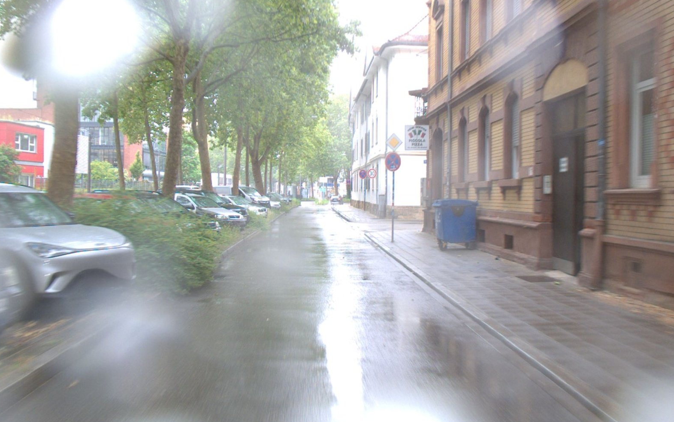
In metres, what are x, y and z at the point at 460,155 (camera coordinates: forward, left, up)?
(21.44, -3.82, 1.63)

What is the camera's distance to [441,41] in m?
25.1

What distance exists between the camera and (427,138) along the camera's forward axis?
2591cm

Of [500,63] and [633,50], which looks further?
[500,63]

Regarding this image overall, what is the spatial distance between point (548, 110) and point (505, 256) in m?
3.84

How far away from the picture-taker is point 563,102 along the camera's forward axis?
13172 mm

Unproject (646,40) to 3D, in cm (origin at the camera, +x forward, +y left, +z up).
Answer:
(980, -437, 230)

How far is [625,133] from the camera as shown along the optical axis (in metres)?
10.4

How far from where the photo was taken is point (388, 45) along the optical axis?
40.4 metres

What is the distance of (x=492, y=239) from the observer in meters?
17.6

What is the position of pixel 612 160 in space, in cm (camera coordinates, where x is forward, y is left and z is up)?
(1069, -423, 75)

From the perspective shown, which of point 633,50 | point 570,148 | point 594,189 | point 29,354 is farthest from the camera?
point 570,148

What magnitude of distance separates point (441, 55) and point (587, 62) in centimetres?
1388

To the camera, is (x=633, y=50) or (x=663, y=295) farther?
(x=633, y=50)

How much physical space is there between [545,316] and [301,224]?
14.3 m

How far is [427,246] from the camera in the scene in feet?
72.9

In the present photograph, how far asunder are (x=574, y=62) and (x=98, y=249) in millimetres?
8451

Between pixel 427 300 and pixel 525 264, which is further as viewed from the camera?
pixel 525 264

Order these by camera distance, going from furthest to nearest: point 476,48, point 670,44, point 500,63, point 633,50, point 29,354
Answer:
point 476,48, point 500,63, point 633,50, point 670,44, point 29,354

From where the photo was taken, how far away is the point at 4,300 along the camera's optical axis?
21.5ft

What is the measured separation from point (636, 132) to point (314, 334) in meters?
6.05

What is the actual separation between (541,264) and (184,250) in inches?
271

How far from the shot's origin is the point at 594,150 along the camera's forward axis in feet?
36.5
